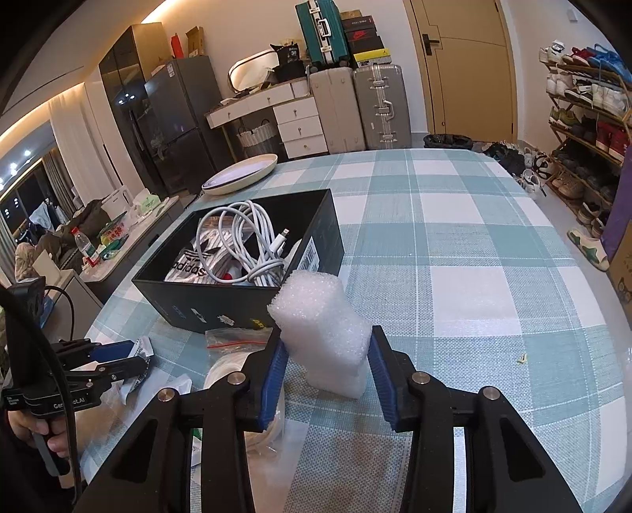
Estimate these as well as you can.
How far is the black box located at [196, 307] to the white foam block located at [326, 337]?
A: 0.12 m B: 0.04 m C: 0.07 m
Answer: A
how wide the white foam block located at [326, 337] is? No need to be exact.
Answer: 0.04 m
